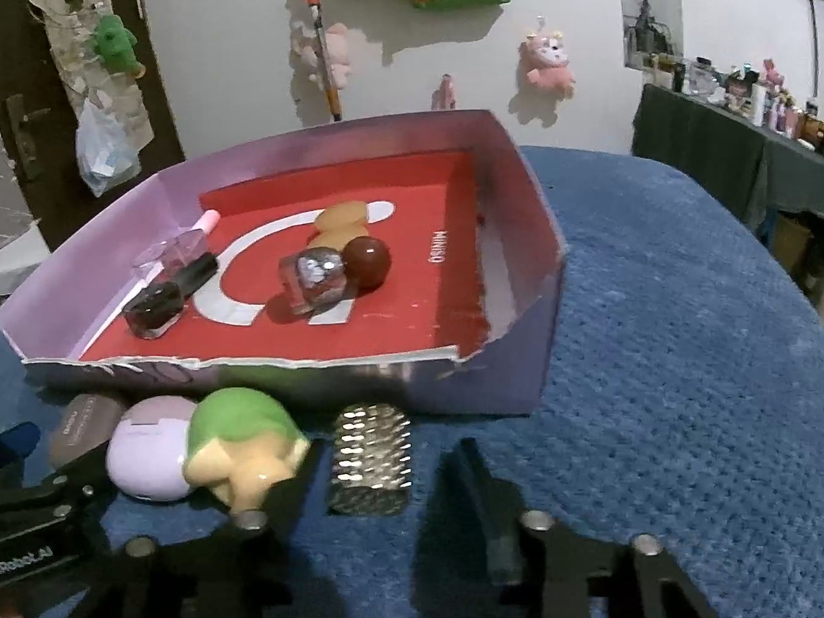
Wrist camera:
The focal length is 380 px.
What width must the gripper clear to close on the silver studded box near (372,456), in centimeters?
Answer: It's about 2.4 centimeters across.
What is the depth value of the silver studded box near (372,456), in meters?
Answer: Estimated at 0.111 meters.
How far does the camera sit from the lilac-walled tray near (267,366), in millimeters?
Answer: 115 millimeters, roughly.
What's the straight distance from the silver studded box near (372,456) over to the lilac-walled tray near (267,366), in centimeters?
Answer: It comes to 4.3 centimeters.
